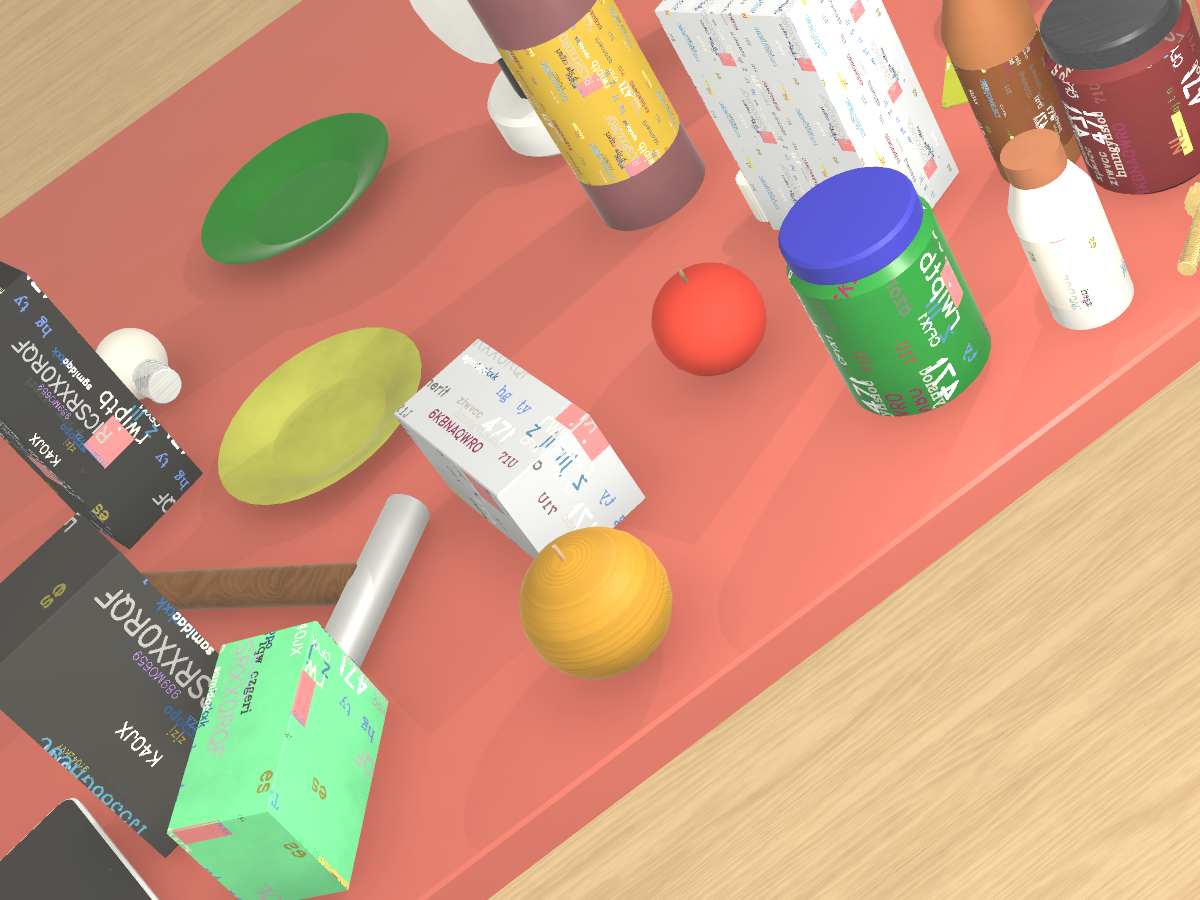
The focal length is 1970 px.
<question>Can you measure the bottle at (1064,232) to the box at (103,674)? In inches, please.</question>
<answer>Around 21.0 inches.</answer>
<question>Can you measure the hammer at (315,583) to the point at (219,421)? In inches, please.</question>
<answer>Around 9.8 inches.</answer>
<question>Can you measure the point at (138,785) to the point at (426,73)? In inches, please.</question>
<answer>Around 27.5 inches.</answer>
